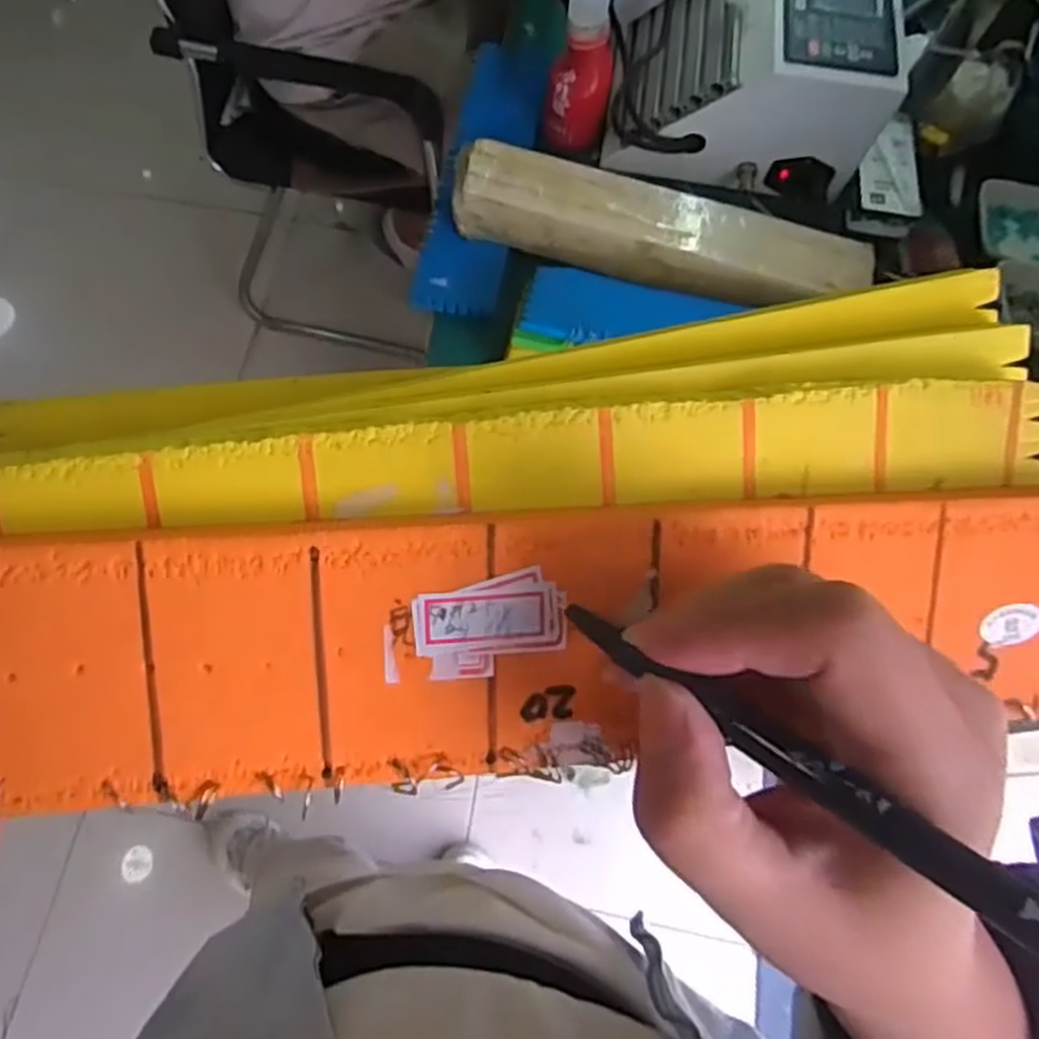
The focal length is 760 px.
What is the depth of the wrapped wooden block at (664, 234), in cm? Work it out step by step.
Endpoints: (455, 173), (868, 287)
True size ≈ 39.2 cm
Size in pixels = √((868 - 455)² + (287 - 173)²) = 428 px
Depth = focal length · true size / size in pixels = 760 · 39.2 / 428 = 69.6 cm
